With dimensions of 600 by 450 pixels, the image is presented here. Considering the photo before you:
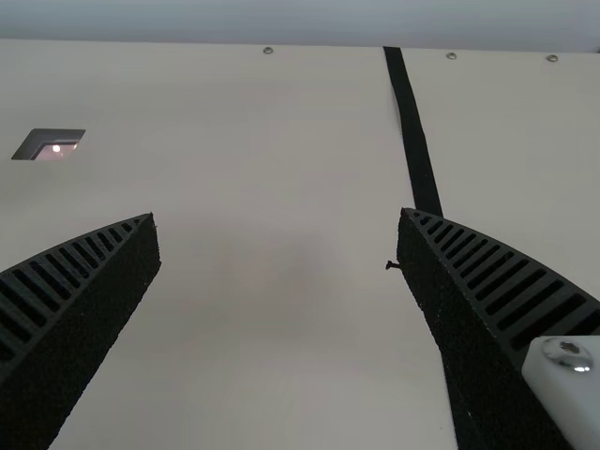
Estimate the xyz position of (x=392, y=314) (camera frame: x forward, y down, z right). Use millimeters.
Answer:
(284, 69, 71)

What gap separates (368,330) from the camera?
0.277 metres

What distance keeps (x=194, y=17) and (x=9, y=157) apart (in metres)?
0.322

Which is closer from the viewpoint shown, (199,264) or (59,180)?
(199,264)

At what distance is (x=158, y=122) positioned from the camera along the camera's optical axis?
1.392 feet

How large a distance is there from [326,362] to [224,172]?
21.3 centimetres

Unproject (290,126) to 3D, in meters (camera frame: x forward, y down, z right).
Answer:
(0.419, -0.112, -0.012)

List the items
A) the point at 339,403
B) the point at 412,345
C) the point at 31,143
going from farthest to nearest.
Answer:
the point at 31,143, the point at 412,345, the point at 339,403

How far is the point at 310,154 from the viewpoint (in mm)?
391

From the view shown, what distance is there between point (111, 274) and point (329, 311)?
21.2 centimetres

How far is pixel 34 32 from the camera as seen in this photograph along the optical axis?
57.1 centimetres

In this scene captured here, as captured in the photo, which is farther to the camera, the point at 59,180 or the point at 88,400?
the point at 59,180

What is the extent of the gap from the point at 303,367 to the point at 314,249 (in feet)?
0.327

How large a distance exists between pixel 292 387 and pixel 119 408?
0.117m

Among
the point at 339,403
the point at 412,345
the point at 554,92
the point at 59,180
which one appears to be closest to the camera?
the point at 339,403

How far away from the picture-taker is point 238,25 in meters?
0.552

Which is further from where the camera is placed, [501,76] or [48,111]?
[501,76]

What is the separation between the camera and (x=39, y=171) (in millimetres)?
377

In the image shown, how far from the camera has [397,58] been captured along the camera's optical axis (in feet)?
1.644

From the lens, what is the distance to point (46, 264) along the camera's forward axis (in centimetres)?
8.6

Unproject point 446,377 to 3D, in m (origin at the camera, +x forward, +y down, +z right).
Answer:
(0.257, 0.107, 0.103)

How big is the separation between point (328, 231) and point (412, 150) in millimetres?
141

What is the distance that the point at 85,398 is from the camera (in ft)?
0.819
